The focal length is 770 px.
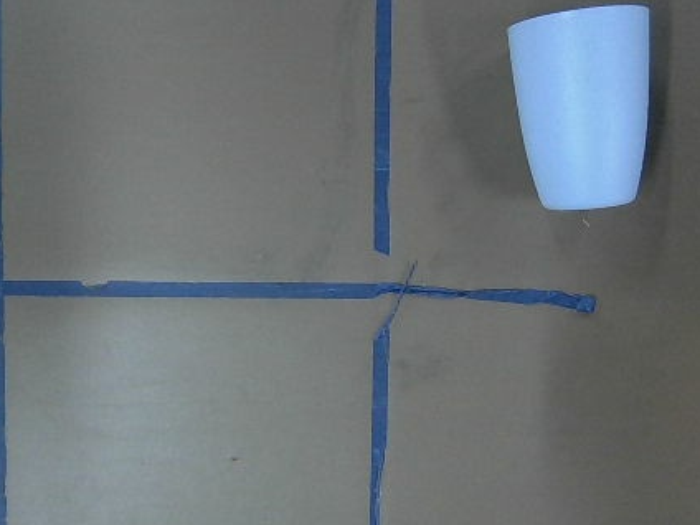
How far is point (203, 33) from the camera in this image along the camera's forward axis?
1.584 ft

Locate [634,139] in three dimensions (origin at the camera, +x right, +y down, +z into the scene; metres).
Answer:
(0.159, -0.068, 0.425)

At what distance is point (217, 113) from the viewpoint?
0.484 meters

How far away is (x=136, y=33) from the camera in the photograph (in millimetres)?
484

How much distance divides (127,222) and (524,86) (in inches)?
10.05

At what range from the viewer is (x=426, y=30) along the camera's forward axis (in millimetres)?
481

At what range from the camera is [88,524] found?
1.613ft

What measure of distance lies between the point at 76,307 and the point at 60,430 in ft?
0.259

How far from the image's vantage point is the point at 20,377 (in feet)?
1.609

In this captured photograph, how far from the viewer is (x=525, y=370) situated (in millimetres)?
483

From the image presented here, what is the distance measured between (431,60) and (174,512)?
33.0 cm

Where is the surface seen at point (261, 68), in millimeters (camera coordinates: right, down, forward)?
(-55, -121, 483)

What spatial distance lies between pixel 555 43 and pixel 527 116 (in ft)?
0.141

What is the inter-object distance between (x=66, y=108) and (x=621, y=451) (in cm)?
41.2

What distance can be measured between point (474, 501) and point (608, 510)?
86mm

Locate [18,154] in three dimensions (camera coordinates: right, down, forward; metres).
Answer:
(-0.208, -0.068, 0.487)

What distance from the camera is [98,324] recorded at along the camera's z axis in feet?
1.603

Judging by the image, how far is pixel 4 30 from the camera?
0.486 meters
